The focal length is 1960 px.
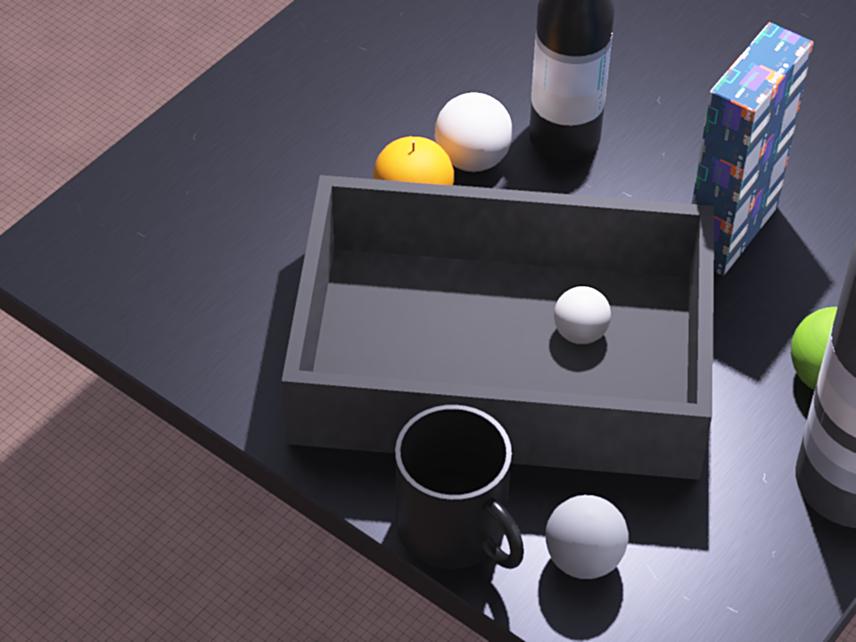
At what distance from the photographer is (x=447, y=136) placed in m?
1.570

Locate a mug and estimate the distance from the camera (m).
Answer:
[452, 467], 1.400 m

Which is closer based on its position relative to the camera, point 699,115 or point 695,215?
point 695,215

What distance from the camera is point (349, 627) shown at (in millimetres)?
2028

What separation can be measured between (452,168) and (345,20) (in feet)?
0.773

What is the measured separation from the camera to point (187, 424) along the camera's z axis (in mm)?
1455

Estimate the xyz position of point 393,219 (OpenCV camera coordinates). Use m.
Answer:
(-0.026, -0.078, 1.515)

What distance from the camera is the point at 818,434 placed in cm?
134.9

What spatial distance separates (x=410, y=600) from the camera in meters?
2.049

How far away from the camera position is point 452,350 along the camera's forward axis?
148.4cm

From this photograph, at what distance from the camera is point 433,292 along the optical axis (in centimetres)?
152.0

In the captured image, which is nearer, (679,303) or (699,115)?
(679,303)

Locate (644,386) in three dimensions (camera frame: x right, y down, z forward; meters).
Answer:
(0.161, 0.049, 1.464)

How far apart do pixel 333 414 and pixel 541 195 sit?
0.240 meters

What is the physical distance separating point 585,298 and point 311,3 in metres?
0.440

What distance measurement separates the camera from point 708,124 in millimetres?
1436

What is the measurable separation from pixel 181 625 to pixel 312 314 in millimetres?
694

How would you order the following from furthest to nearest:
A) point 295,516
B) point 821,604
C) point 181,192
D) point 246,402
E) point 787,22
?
1. point 295,516
2. point 787,22
3. point 181,192
4. point 246,402
5. point 821,604

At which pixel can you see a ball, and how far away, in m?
(586, 537), 1.320 m
